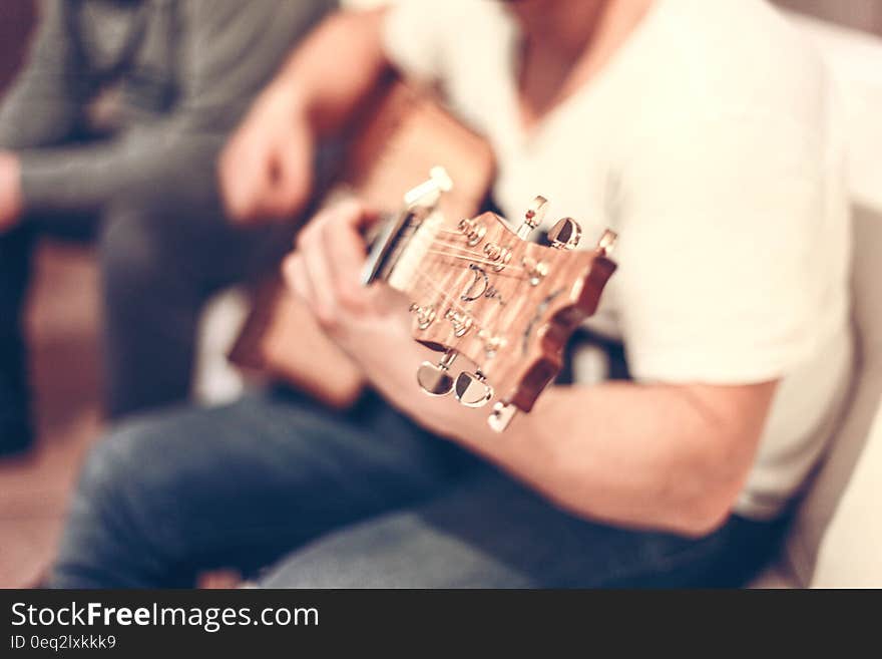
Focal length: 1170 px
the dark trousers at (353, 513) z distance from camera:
106.7cm
